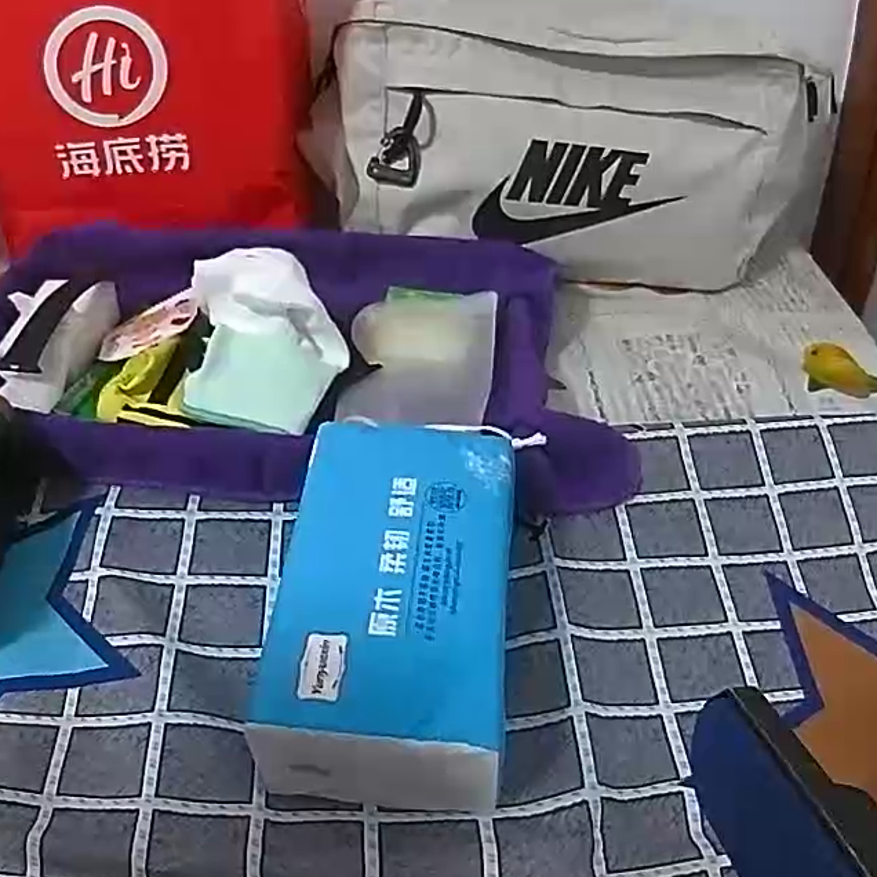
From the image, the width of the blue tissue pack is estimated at 9cm.
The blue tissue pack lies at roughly 29cm from the camera.
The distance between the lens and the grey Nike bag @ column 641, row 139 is 51cm.
